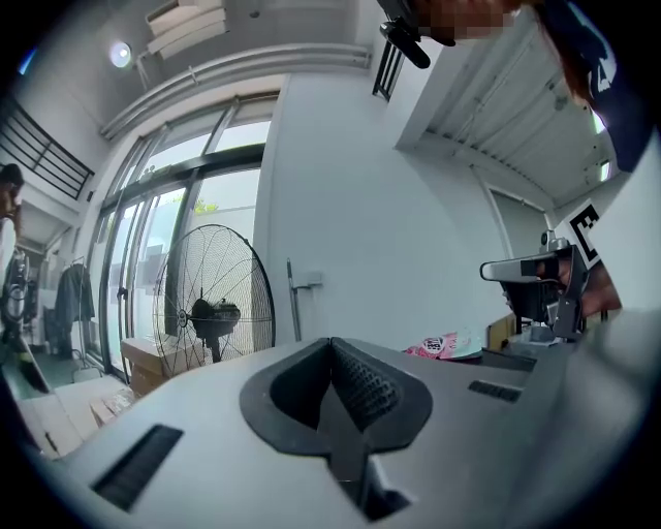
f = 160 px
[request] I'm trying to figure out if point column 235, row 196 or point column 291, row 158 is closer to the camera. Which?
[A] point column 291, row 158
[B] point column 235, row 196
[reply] [A]
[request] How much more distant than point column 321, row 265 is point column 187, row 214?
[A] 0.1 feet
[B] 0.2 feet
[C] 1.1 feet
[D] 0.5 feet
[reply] [C]
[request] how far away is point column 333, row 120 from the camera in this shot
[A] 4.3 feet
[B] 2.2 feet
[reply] [A]
